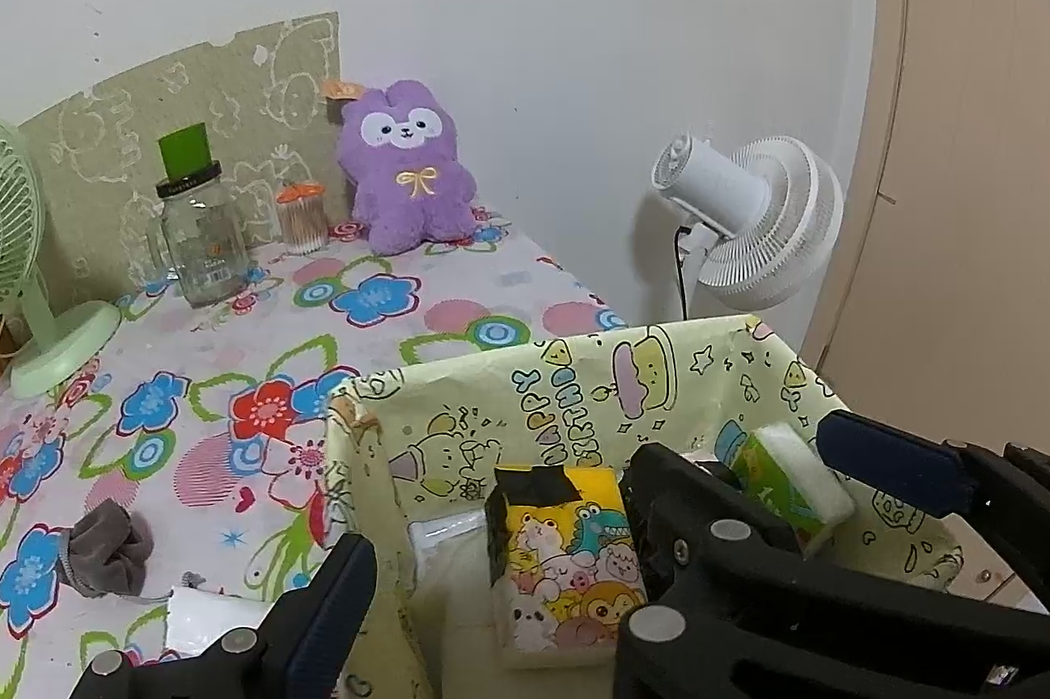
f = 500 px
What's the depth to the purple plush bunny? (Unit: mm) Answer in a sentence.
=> Relative to the camera, the purple plush bunny sits at a depth of 473 mm.
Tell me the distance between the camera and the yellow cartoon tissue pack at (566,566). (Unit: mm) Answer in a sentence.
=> From where the picture was taken, the yellow cartoon tissue pack at (566,566) is about 161 mm away.
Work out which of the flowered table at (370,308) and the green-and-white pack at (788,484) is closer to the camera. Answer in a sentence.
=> In this photo, of the flowered table and the green-and-white pack at (788,484), the one closer to the camera is the green-and-white pack.
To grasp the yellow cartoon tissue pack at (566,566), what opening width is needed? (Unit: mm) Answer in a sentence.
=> A gripper closing on the yellow cartoon tissue pack at (566,566) needs an opening of about 53 mm.
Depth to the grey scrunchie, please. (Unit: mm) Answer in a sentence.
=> From the lens, the grey scrunchie is about 191 mm away.
